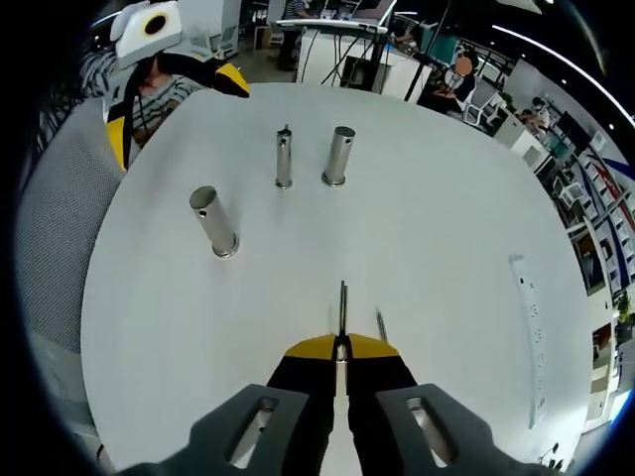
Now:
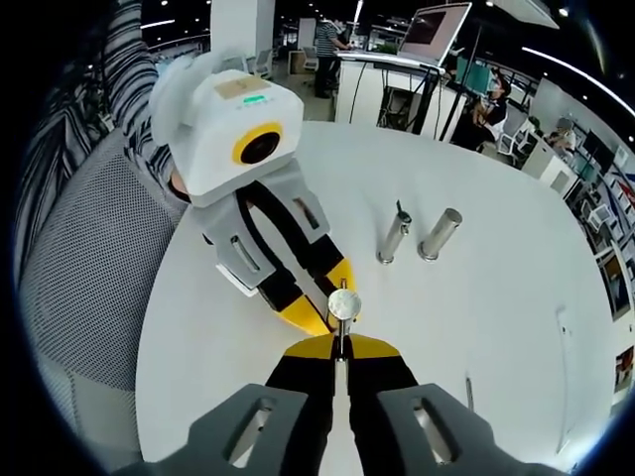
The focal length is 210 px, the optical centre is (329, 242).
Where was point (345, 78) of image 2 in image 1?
[303, 47]
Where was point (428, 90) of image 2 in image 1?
[377, 52]
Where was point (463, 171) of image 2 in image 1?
[399, 117]
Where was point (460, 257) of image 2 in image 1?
[375, 185]
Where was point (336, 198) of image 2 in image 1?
[250, 140]
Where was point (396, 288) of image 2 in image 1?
[291, 208]
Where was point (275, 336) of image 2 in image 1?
[175, 256]
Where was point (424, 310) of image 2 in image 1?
[321, 230]
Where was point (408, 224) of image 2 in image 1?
[287, 138]
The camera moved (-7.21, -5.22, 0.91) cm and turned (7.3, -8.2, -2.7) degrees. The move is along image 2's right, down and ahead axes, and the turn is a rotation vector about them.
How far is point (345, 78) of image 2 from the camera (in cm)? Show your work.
In image 1: (303, 47)
Lens distortion: too large to triangulate
Depth by eye ≈ 139.6 cm
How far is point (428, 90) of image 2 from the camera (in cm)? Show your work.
In image 1: (377, 52)
Lens distortion: too large to triangulate
Depth by eye ≈ 50.3 cm
